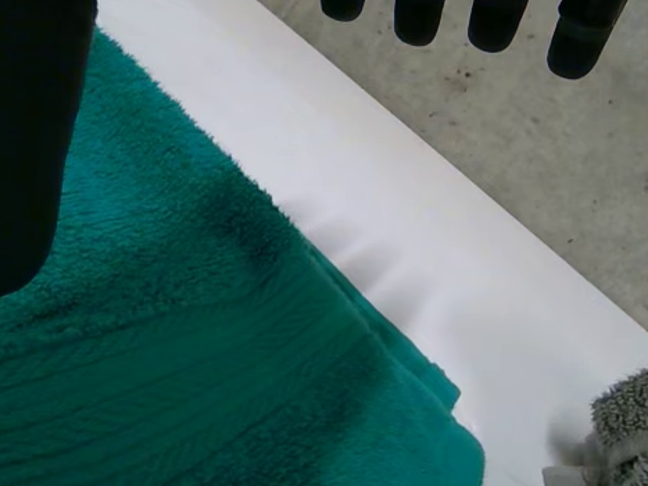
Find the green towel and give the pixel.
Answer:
(158, 425)

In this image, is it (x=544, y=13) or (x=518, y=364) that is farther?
(x=544, y=13)

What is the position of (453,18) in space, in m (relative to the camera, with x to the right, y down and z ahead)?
(0.107, -0.186, 0.451)

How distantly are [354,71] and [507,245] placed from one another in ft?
0.713

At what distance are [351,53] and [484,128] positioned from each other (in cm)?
13.7

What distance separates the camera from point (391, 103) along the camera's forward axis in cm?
49.4

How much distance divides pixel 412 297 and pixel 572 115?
0.837ft

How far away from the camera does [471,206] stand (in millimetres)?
405

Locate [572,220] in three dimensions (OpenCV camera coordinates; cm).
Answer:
(21.1, -2.0, 46.5)

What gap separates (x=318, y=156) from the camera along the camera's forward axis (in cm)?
32.8

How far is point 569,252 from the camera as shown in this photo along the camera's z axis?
47.3 centimetres

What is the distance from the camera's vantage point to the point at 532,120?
0.451 metres

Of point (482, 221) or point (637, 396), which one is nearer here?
point (637, 396)

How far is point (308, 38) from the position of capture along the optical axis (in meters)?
0.505

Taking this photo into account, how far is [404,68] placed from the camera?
48.1 centimetres

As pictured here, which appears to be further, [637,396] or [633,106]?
[633,106]

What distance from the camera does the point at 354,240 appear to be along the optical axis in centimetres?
28.7
